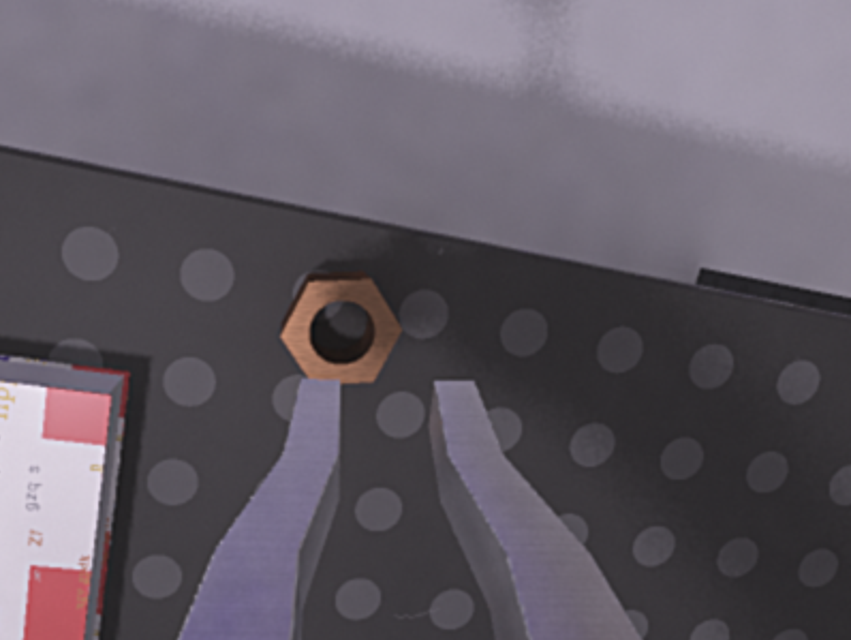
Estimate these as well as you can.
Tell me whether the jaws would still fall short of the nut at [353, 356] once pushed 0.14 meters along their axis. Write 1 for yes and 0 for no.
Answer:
0
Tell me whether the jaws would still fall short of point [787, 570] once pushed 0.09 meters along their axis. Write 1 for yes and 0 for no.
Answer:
0
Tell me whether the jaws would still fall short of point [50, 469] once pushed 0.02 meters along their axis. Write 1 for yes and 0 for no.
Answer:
1
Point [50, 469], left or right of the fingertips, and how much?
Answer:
Approximately 11 centimeters to the left.
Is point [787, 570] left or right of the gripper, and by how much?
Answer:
20 centimeters to the right, more or less.
